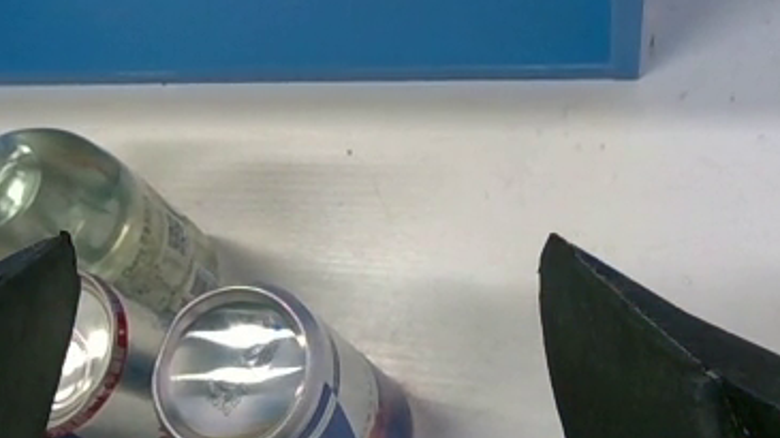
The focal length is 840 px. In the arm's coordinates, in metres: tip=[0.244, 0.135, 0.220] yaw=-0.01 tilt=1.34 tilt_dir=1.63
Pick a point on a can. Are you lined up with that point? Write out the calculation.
Can: pixel (261, 392)
Where the gripper would land, going straight down: (485, 432)
Error right in the image ≈ -0.040 m
Error up in the image ≈ -0.006 m (measured in the arm's xy plane; from this camera angle, the point appears above the landing spot)
Image right, in the arm's axes = (cos(yaw), sin(yaw)) = (cos(-0.01), sin(-0.01)) = (1.000, -0.010)
Image up, in the arm's axes = (-sin(yaw), cos(yaw)) = (0.010, 1.000)
Move = error right · image right + error up · image up = -0.040 · (1.000, -0.010) + (-0.006) · (0.010, 1.000) = (-0.040, -0.006) m
Target = tip + move = (0.244, 0.135) + (-0.040, -0.006) = (0.204, 0.129) m
Length of the move = √((-0.040)² + (-0.006)²) = 0.040 m
Lined up (within 0.02 m)? 0.040 ≥ 0.02, so no
